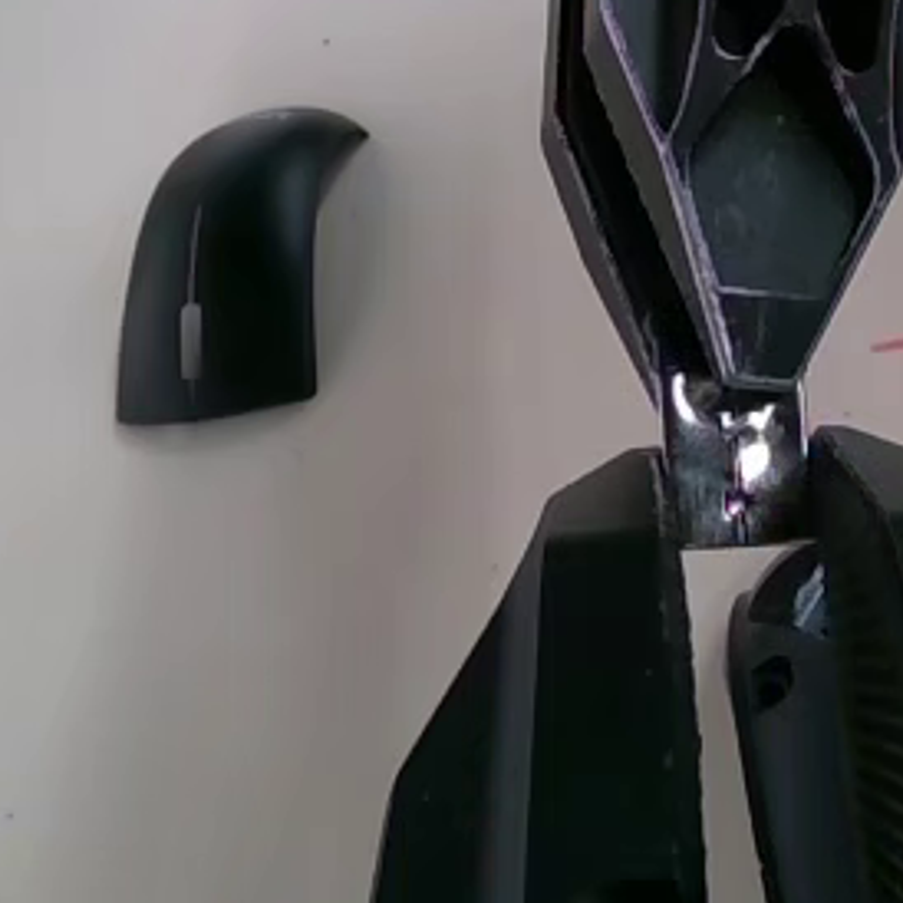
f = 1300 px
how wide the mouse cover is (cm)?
4.9cm
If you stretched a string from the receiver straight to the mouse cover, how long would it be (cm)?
26.1cm
